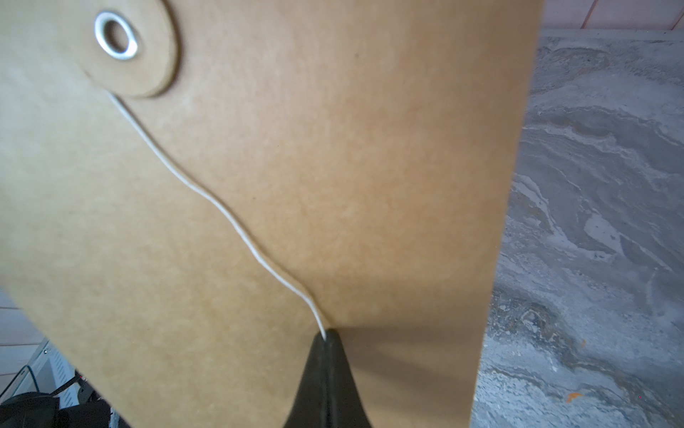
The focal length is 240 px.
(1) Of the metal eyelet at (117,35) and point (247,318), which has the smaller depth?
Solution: the metal eyelet at (117,35)
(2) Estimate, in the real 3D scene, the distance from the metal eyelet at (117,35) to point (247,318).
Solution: 8.4 centimeters
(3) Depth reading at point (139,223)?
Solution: 7.7 centimeters
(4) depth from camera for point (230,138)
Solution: 6.2 centimeters
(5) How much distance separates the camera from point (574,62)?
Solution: 28.5 centimeters
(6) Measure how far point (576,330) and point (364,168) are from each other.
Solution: 27.8 centimeters
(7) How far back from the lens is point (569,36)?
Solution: 29.8 centimeters
